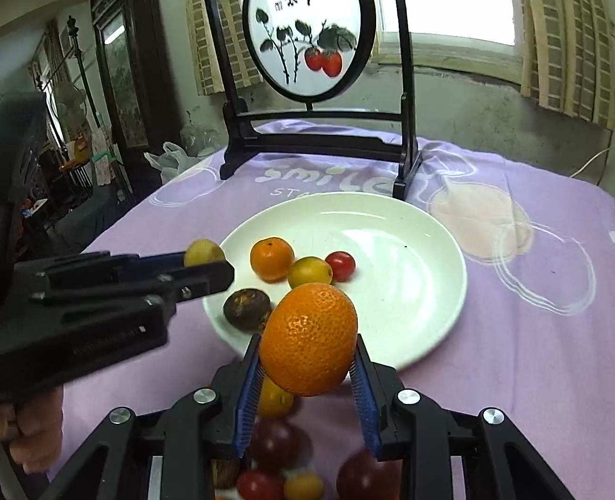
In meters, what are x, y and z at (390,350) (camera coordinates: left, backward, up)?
(-0.068, -0.219, -0.081)

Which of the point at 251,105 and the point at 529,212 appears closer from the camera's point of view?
the point at 529,212

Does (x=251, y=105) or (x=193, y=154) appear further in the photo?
(x=193, y=154)

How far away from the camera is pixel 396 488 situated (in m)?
0.12

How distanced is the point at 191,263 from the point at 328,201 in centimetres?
23.9

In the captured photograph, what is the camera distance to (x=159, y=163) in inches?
46.49

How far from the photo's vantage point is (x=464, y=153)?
1.543ft

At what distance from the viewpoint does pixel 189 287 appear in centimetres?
13.2

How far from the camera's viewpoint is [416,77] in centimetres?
84.0

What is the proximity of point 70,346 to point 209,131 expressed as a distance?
1601mm

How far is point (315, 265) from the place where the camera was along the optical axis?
0.867ft

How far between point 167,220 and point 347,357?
44.0 centimetres

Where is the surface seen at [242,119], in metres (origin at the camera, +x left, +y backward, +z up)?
(0.130, -0.534, 0.265)

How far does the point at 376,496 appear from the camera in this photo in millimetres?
115

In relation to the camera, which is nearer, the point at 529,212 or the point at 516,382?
the point at 516,382

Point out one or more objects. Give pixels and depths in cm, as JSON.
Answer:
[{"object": "dark brown fruit", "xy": [246, 308], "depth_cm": 24.3}, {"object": "large orange", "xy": [309, 339], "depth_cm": 9.3}]

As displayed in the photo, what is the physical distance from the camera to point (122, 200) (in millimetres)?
1718

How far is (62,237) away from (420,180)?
2.06m
